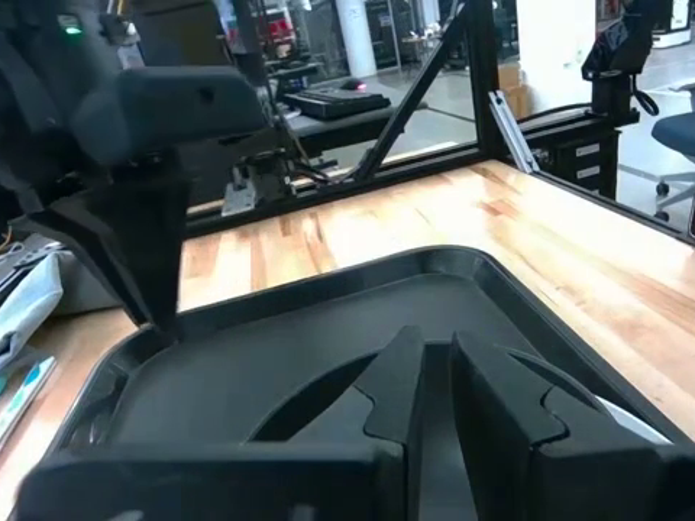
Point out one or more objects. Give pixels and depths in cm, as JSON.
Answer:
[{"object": "tray", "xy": [359, 290], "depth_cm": 46.5}]

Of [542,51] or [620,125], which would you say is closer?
[620,125]

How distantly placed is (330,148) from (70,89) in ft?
2.855

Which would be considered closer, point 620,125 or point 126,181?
point 126,181

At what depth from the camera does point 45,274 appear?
50.4 cm

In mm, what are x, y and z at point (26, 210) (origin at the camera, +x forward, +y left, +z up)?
(225, 144, 22)

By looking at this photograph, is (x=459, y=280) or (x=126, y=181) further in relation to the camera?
(x=459, y=280)

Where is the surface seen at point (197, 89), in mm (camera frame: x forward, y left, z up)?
(169, 52, 60)

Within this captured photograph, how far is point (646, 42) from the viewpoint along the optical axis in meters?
0.727

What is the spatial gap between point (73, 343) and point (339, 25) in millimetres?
4213

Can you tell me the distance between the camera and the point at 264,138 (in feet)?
2.292

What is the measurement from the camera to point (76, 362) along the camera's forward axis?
1.543 feet

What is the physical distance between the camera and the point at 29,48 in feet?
0.633

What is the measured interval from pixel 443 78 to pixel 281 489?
832 mm

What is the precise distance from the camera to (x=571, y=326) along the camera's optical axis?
34.7 centimetres

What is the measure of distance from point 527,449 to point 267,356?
1.187ft

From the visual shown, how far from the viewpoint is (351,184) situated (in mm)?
755

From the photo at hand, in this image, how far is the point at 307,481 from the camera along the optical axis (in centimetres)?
3.6
